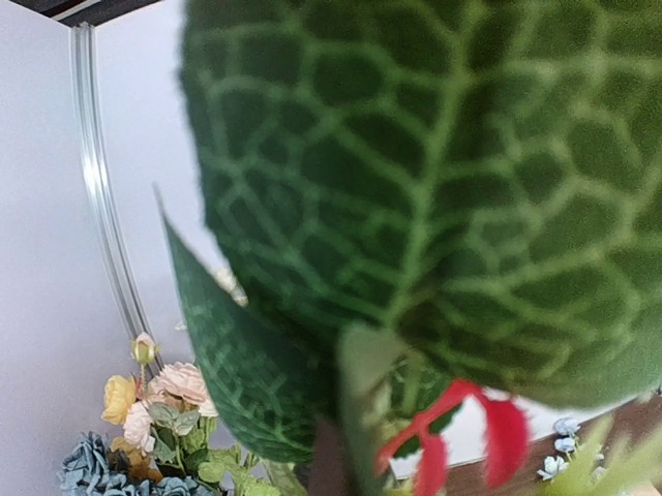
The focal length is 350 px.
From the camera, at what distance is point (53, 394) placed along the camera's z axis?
0.955 ft

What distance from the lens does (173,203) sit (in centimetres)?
47.2

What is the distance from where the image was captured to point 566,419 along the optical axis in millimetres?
633

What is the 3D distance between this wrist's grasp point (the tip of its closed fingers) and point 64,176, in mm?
497

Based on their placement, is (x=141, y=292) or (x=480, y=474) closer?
(x=141, y=292)

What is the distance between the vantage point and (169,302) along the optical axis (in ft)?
1.668

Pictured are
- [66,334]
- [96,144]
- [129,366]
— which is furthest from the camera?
[129,366]

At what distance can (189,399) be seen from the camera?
30.3cm

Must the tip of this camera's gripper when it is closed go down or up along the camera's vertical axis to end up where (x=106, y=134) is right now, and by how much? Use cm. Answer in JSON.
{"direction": "up", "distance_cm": 24.2}

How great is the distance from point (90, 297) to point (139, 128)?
25.5cm

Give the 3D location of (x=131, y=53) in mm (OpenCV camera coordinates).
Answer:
(-314, -308, 395)

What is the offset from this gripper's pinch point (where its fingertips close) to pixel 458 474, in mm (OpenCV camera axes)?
(246, 402, 510)

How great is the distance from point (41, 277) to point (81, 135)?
226mm

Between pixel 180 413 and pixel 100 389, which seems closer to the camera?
pixel 180 413

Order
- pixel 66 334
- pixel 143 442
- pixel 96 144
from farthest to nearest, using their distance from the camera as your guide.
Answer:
pixel 96 144, pixel 66 334, pixel 143 442

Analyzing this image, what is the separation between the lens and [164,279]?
19.65 inches

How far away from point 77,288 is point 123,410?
18.6 centimetres

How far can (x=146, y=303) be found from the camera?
19.91 inches

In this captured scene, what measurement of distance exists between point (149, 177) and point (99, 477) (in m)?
0.405

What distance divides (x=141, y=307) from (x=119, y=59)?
1.308 feet

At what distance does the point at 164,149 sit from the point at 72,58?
0.744 ft

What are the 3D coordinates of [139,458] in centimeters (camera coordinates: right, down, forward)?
(-25.1, 25.0, 33.4)

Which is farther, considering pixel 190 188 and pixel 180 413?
pixel 190 188

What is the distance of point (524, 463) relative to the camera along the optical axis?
1.914 feet

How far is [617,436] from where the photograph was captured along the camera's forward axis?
0.555 metres

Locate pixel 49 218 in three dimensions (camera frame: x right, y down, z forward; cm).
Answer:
(-37.1, -5.0, 33.3)

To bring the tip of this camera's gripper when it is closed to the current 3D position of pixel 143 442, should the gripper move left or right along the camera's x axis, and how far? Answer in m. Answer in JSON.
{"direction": "left", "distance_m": 0.206}
